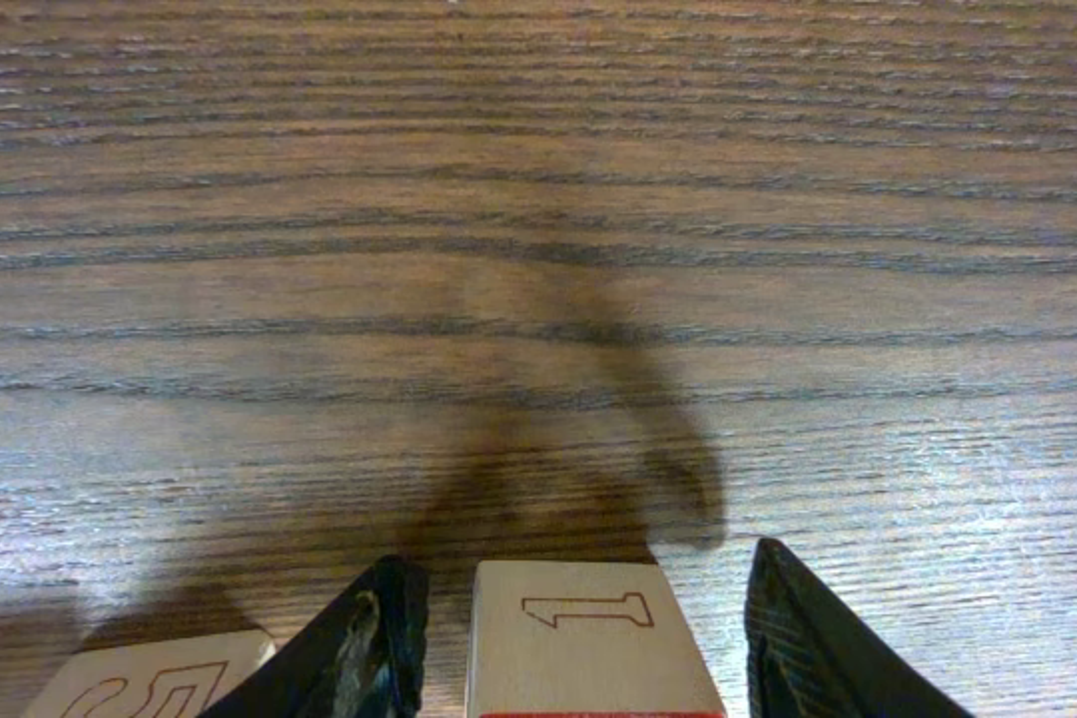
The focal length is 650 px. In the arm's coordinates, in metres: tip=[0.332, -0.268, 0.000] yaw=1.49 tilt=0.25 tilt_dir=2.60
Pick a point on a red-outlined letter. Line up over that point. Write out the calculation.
Red-outlined letter: pixel (154, 681)
Where the gripper would land: (557, 589)
Offset right in the image: about -0.057 m
Offset up in the image: about -0.011 m
Image right, in the arm's axes = (cos(yaw), sin(yaw)) = (cos(1.49), sin(1.49)) = (0.081, 0.997)
Image up, in the arm's axes = (-sin(yaw), cos(yaw)) = (-0.997, 0.081)
Move = offset right * image right + offset up * image up = -0.057 * (0.081, 0.997) + (-0.011) * (-0.997, 0.081) = (0.006, -0.058) m
New position = tip + move = (0.332, -0.268) + (0.006, -0.058) = (0.338, -0.326) m
Length of the move = sqrt(0.006^2 + (-0.058)^2) = 0.058 m
Lined up to begin with (within 0.02 m)? 0.058 >= 0.02, so no
